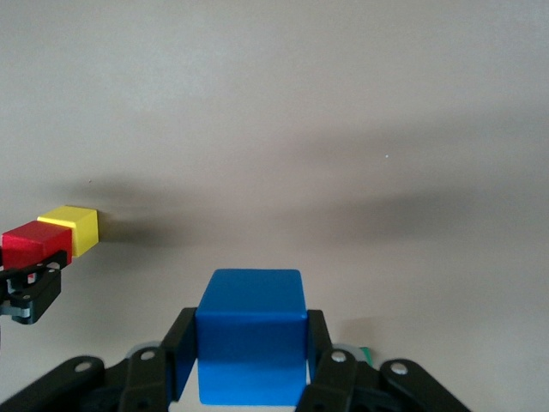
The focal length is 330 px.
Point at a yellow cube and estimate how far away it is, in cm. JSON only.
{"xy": [74, 227], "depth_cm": 41.4}
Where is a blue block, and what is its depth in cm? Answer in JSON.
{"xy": [251, 344], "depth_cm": 14.5}
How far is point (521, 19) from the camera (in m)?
0.348
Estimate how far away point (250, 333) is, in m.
0.144
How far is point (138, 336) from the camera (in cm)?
51.8
